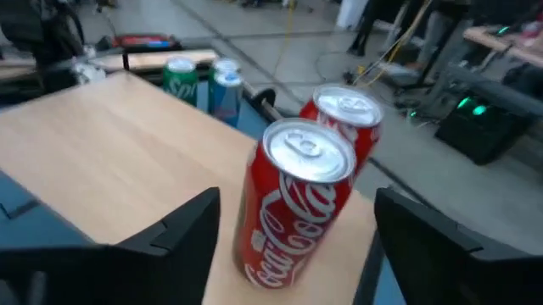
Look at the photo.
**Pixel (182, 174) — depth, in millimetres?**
283 millimetres

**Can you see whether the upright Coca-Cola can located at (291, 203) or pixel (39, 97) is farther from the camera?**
Pixel (39, 97)

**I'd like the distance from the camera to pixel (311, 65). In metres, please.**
3.166 metres

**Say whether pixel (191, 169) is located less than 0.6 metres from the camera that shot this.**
Yes

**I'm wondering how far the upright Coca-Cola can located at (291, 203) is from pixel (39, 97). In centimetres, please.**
63.9 centimetres

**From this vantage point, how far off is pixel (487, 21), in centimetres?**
250.9 centimetres

